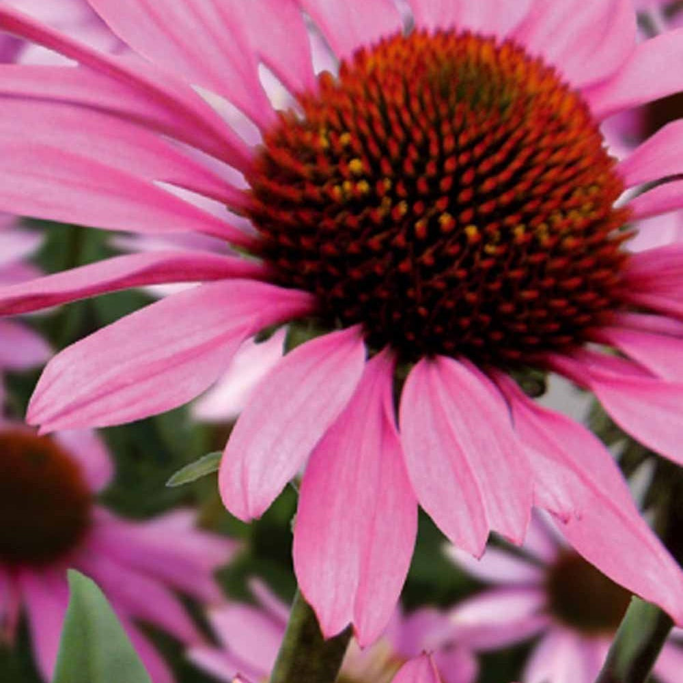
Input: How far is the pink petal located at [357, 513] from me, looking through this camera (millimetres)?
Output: 215 millimetres
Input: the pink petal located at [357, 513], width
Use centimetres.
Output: 1.1 centimetres
